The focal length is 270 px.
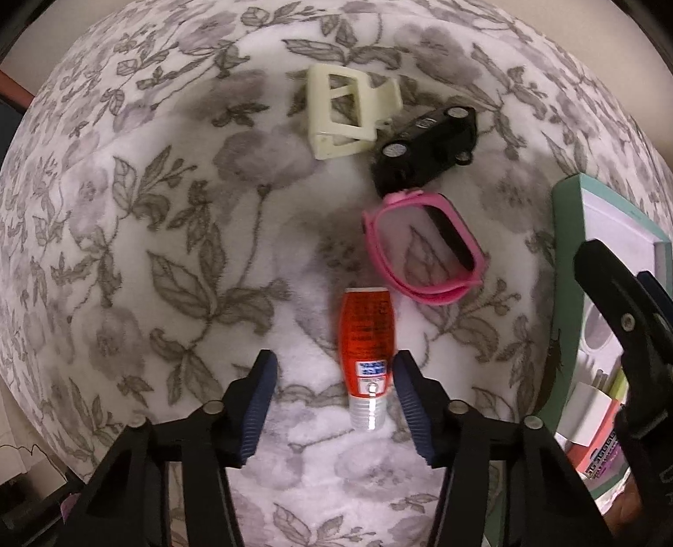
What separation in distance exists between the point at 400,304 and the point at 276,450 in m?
0.11

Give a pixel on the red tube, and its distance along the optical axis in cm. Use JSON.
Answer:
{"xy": [368, 337], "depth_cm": 11.5}

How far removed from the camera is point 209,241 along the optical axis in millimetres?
136

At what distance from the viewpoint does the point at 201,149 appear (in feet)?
0.46

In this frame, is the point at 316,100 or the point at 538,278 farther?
the point at 538,278

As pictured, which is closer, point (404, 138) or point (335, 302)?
point (404, 138)

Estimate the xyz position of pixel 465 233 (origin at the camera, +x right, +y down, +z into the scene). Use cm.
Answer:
(6.1, -1.9, 11.6)

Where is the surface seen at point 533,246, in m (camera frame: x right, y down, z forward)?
(0.124, -0.019, 0.136)

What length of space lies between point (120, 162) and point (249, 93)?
4.18 inches

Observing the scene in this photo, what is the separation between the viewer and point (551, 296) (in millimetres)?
134

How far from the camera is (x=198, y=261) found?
0.444 feet

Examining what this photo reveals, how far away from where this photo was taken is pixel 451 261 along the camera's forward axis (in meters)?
0.14

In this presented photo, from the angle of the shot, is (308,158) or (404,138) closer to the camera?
(404,138)

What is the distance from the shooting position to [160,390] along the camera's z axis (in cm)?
13.1

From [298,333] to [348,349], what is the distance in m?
0.03

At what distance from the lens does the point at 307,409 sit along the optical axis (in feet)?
0.43

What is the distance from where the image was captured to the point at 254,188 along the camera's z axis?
0.452 ft

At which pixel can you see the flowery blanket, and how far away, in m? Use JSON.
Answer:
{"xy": [159, 249], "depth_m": 0.136}

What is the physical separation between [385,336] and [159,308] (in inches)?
5.04
